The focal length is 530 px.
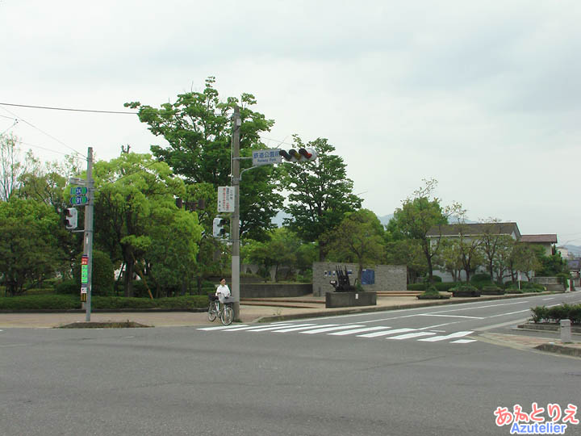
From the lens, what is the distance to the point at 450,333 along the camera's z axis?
1822cm

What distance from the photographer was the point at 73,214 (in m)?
20.1

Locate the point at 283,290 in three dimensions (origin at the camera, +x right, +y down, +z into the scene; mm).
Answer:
(-536, 5643, 41656)

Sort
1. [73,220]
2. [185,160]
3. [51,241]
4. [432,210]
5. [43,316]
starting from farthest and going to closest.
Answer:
[432,210] > [185,160] > [51,241] > [43,316] > [73,220]

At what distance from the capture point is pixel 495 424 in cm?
623

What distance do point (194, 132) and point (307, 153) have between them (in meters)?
20.9

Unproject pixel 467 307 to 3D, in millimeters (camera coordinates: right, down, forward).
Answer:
(11202, 5639, 33719)

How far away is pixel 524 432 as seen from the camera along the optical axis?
6.02m

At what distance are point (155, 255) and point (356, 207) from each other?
2693cm

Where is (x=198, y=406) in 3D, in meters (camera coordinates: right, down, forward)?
(-1.19, 2.44, 6.90)

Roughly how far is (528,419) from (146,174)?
2389 cm

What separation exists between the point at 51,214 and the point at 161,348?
67.6ft

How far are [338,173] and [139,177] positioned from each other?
26.5 metres

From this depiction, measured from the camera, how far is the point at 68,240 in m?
31.6

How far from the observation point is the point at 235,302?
856 inches

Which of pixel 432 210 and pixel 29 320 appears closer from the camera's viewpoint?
pixel 29 320

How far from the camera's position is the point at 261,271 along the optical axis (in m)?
66.4

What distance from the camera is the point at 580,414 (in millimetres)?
6746

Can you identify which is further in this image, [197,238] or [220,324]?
[197,238]

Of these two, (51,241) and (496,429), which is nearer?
(496,429)

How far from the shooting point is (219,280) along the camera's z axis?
4709 cm

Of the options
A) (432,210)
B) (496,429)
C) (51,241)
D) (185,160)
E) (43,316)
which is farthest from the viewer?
(432,210)

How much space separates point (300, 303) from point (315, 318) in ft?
26.5
